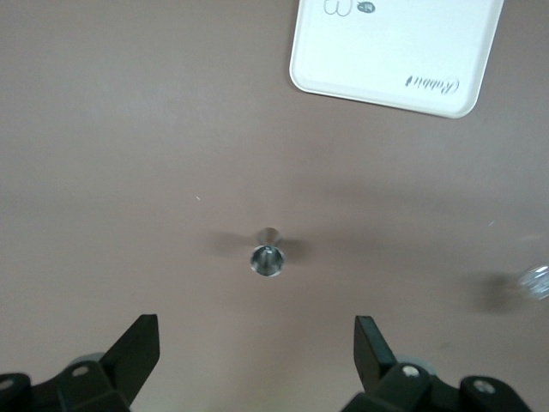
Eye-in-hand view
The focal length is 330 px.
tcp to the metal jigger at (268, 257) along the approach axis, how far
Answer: 12.2 inches
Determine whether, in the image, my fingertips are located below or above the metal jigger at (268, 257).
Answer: below
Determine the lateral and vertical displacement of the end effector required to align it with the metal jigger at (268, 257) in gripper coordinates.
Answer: 0.1 inches left, 1.3 inches down
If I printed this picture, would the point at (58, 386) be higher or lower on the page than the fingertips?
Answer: lower
